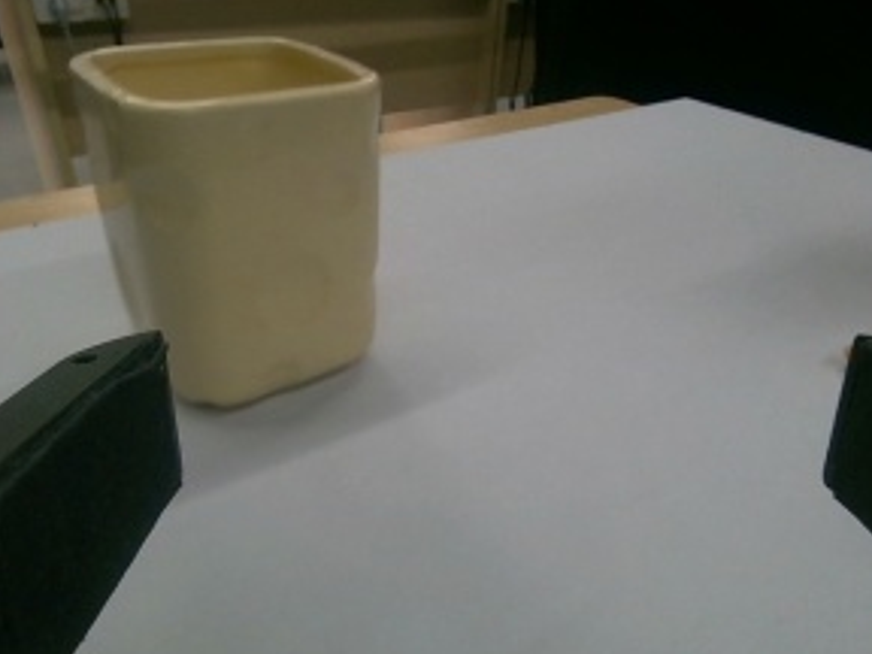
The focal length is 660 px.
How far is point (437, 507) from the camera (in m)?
0.21
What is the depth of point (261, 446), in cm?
23.1
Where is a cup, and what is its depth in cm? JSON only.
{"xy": [231, 213], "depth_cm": 19.6}
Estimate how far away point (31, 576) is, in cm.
6.2
